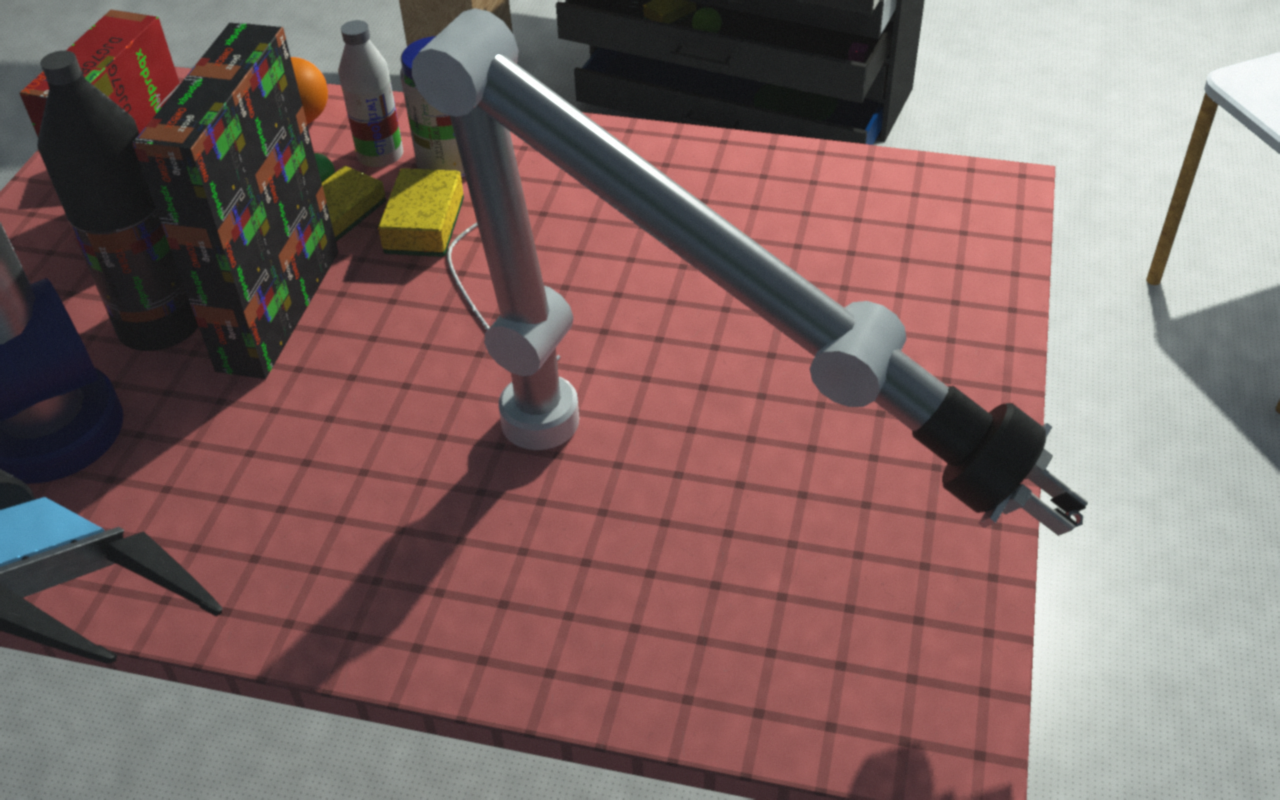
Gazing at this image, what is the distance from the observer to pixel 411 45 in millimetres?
1496

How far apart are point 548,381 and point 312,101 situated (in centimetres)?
58.8

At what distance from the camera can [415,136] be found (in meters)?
1.530

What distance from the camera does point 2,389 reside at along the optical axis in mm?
1186

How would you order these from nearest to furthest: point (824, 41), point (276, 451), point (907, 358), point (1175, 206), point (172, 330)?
point (907, 358) → point (276, 451) → point (172, 330) → point (1175, 206) → point (824, 41)

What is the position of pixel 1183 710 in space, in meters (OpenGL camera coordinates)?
(0.805, -0.460, -2.016)

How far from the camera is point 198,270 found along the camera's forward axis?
125.4cm

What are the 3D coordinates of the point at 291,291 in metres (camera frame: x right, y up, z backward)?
(-0.352, 0.110, -1.376)

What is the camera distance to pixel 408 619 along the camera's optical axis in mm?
1144

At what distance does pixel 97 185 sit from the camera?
1233mm

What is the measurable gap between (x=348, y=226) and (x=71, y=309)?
0.300 meters

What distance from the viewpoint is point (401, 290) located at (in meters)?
1.434

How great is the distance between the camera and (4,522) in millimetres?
825

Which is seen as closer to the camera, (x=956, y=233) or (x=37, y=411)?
(x=37, y=411)

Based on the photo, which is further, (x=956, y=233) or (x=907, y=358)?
(x=956, y=233)

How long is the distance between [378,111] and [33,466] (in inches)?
21.61

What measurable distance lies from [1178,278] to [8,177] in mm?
2496
